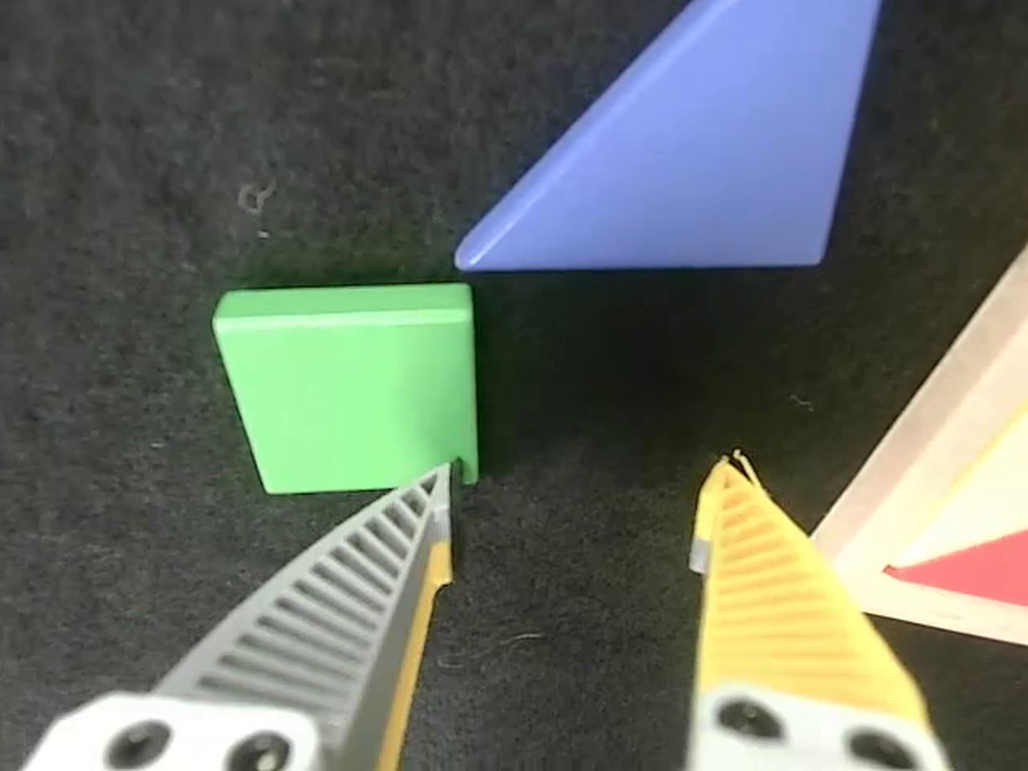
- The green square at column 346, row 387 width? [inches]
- 1.4 in
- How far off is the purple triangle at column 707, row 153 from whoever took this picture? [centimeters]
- 8.8 cm
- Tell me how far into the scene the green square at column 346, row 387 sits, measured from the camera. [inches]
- 4.2 in
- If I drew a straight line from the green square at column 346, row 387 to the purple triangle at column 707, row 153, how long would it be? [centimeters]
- 5.9 cm
